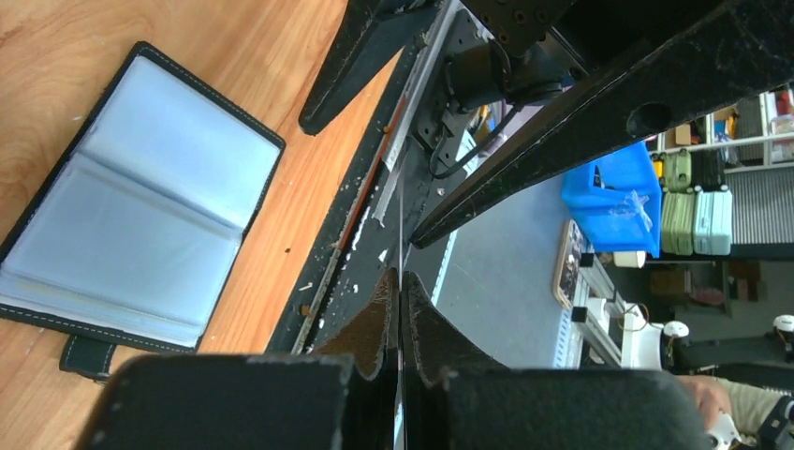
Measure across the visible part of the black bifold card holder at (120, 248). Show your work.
Real span: about 16.3 cm
Edge pixels: (65, 346), (229, 101)
Span in pixels = sqrt((229 - 65)^2 + (346 - 101)^2) = 295 px
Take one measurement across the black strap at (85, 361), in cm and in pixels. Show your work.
Real span: about 1.8 cm
Edge pixels: (82, 375), (91, 338)
Span in pixels = sqrt((91 - 82)^2 + (375 - 338)^2) = 38 px
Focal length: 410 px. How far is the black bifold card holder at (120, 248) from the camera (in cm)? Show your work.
Distance from the camera = focal length * real span / span in pixels = 410 * 16.3 / 295 = 22.7 cm
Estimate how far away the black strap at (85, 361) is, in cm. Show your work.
Distance from the camera = focal length * real span / span in pixels = 410 * 1.8 / 38 = 19.4 cm
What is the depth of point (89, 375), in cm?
20.2
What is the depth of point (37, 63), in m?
0.196
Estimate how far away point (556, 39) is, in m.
0.136
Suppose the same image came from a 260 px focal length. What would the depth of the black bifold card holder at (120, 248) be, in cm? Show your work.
Distance from the camera = focal length * real span / span in pixels = 260 * 16.3 / 295 = 14.4 cm
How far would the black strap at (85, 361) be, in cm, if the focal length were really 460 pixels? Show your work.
Distance from the camera = focal length * real span / span in pixels = 460 * 1.8 / 38 = 21.8 cm
